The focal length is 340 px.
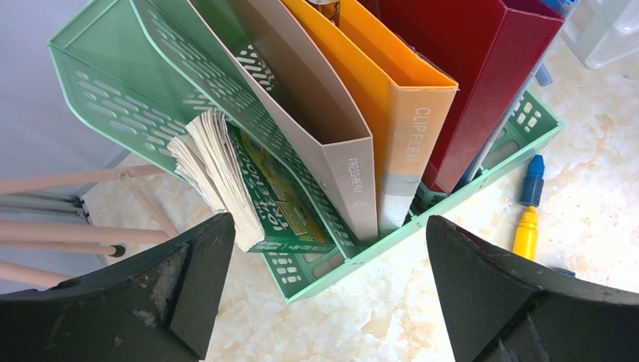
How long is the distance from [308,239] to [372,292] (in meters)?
0.13

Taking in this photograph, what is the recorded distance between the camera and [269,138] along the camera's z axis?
0.36m

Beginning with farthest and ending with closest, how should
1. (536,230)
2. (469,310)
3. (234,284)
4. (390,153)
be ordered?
1. (234,284)
2. (536,230)
3. (390,153)
4. (469,310)

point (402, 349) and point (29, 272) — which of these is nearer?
point (29, 272)

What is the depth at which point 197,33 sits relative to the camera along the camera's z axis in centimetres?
32.8

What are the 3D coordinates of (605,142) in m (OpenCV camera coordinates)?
(0.319, -0.043, 0.362)

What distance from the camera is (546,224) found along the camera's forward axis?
366 mm

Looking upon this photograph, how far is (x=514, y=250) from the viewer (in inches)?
14.30

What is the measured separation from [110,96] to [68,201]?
444 mm

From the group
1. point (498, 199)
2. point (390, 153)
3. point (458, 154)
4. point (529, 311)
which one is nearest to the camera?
point (529, 311)

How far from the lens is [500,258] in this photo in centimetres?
9.2

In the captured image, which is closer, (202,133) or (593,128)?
(202,133)

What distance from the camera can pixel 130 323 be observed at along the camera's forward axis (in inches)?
2.92

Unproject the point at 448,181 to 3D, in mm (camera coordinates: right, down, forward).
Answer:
(111, 1, 284)

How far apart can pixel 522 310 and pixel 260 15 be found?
217 millimetres

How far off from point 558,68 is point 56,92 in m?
0.67

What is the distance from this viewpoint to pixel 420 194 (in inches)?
14.09

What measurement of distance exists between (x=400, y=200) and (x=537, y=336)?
0.18 metres

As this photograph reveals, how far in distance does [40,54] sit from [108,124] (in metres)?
0.27

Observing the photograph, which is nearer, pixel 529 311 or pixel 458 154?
pixel 529 311

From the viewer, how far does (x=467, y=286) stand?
0.10 meters

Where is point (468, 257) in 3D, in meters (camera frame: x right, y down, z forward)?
(0.046, 0.024, 0.102)

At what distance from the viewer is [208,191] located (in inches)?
11.13
